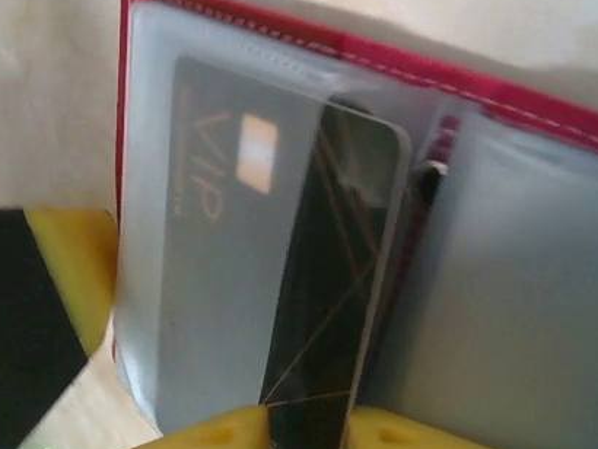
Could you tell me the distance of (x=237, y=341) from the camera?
105mm

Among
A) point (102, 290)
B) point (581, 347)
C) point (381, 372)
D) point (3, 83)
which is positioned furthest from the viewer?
point (3, 83)

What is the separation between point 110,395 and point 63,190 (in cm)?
6.6

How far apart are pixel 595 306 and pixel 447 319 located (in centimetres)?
1.9

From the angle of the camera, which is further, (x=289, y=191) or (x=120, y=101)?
(x=120, y=101)

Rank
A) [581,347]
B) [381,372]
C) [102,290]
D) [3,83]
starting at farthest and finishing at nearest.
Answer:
[3,83] → [102,290] → [381,372] → [581,347]

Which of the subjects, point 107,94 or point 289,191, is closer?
point 289,191

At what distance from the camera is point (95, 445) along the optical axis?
0.197m

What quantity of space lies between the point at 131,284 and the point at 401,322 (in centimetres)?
7.1

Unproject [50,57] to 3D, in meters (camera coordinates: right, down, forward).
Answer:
(-0.072, -0.048, 0.165)

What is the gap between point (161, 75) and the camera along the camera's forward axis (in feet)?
0.349

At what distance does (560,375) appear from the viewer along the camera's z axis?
6.8cm

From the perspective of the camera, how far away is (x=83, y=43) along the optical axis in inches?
5.89

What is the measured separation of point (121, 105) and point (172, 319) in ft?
0.179

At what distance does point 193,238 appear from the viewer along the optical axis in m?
0.110

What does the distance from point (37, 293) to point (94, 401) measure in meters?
0.086

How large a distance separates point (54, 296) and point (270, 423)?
2.23 inches

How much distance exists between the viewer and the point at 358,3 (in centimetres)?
8.7

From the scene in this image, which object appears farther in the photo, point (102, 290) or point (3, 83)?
point (3, 83)

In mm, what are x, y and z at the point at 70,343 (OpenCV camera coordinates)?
(-50, 26, 125)

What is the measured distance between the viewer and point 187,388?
12.0 centimetres

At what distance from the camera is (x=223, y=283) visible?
10.5cm

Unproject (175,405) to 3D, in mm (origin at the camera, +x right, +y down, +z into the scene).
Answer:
(-27, 39, 124)
